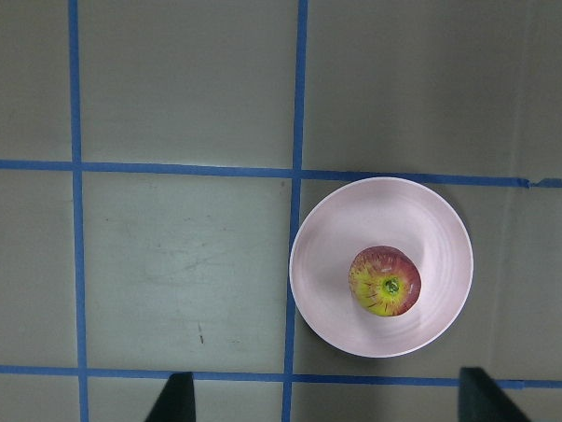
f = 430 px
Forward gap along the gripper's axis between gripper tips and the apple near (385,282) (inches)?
10.2 in from the fingertips.
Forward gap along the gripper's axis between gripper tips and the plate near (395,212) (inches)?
12.8 in from the fingertips.
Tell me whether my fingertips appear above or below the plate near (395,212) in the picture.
The fingertips appear below the plate near (395,212) in the picture.
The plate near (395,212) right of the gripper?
Yes.
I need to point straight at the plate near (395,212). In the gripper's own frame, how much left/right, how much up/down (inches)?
To center the plate near (395,212) on the tool axis, the gripper moves 4.2 in to the right and 1.5 in up.
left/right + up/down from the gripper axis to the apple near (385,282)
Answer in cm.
You'd move 8.1 cm to the right and 2.5 cm down.
